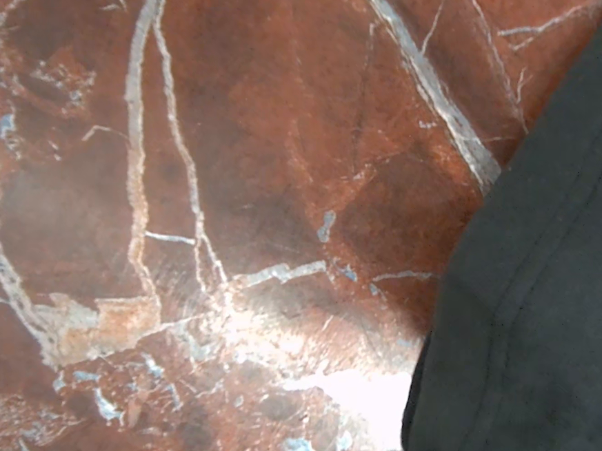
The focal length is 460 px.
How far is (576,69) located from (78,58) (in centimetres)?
12.3

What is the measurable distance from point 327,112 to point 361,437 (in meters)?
0.09

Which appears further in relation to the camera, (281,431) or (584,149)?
(281,431)

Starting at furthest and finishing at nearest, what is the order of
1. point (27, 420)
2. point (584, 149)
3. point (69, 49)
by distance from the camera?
point (27, 420), point (69, 49), point (584, 149)

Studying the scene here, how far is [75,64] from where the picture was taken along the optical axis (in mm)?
132

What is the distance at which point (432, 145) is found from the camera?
4.55 inches

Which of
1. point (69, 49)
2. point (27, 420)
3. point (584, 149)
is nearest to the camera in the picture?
point (584, 149)

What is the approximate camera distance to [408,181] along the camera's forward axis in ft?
0.39

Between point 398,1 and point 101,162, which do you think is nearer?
point 398,1

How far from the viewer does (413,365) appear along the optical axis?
0.424 feet

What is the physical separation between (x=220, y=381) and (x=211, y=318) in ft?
0.06

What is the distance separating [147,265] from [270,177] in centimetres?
4.1

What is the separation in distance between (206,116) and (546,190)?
8.9 cm

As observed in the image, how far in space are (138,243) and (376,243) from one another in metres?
0.06

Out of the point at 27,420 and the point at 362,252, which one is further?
the point at 27,420

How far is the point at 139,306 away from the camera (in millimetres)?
142

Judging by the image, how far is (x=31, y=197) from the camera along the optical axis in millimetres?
142

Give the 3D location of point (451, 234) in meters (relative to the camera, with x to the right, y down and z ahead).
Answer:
(0.041, 0.002, 0.119)

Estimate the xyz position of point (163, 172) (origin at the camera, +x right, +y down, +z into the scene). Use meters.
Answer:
(-0.033, -0.013, 0.133)

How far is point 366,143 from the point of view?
0.392ft

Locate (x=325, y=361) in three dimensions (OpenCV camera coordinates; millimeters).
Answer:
(8, 36, 135)

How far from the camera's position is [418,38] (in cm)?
11.1

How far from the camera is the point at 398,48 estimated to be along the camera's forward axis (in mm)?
113
